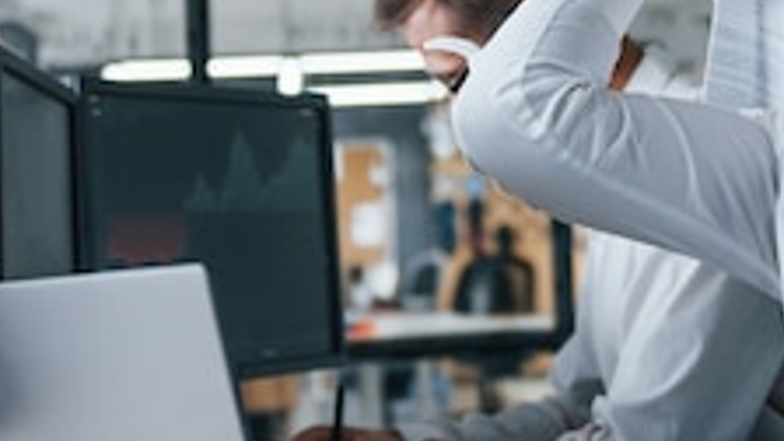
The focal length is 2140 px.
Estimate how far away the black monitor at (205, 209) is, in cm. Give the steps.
Endpoints: (240, 87), (242, 381)
Actual size ≈ 33.8 cm
Apparent size = sqrt((242 - 240)^2 + (381 - 87)^2) = 294 px
Depth = focal length * actual size / apparent size = 2140 * 33.8 / 294 = 246.0 cm
